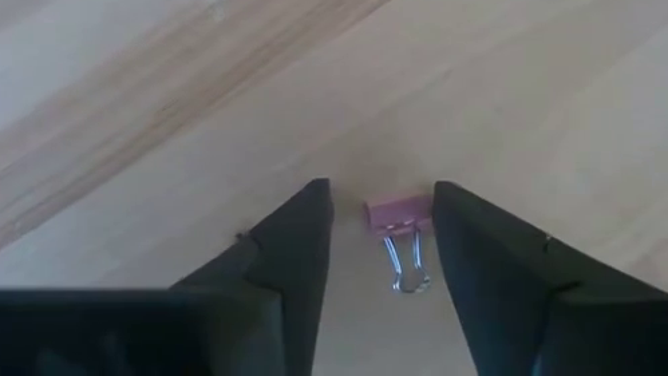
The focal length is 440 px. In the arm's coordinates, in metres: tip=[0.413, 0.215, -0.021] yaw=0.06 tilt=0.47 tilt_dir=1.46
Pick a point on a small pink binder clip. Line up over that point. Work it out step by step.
Small pink binder clip: at (400, 216)
Spot straight below the gripper: (375, 208)
Gap right in the image ≈ 0.005 m
Gap up in the image ≈ -0.001 m
Image right, in the arm's axes = (cos(yaw), sin(yaw)) = (cos(0.06), sin(0.06)) = (0.998, 0.060)
Image up, in the arm's axes = (-sin(yaw), cos(yaw)) = (-0.060, 0.998)
Move = gap right * image right + gap up * image up = 0.005 * (0.998, 0.060) + (-0.001) * (-0.060, 0.998) = (0.005, -0.001) m
Target = tip + move = (0.413, 0.215) + (0.005, -0.001) = (0.418, 0.214) m
Length of the move = sqrt(0.005^2 + (-0.001)^2) = 0.005 m
Lined up before the move (within 0.02 m)? 0.005 < 0.02, so yes
